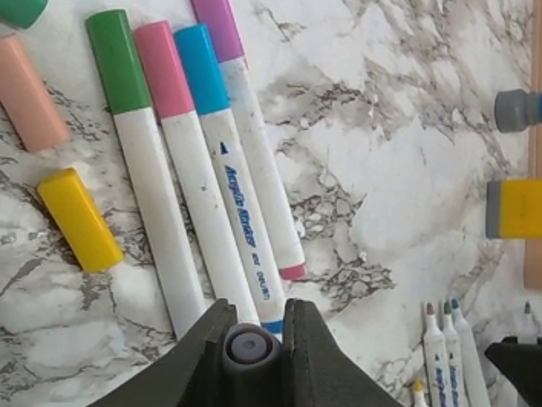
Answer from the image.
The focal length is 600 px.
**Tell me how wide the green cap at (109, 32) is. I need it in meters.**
0.013 m

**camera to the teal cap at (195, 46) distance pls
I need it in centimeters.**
20.6 cm

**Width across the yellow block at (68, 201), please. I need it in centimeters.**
1.2 cm

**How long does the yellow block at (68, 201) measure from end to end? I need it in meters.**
0.031 m

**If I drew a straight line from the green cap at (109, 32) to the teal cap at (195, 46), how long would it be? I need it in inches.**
1.3 in

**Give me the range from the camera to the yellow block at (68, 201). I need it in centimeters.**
17.0 cm

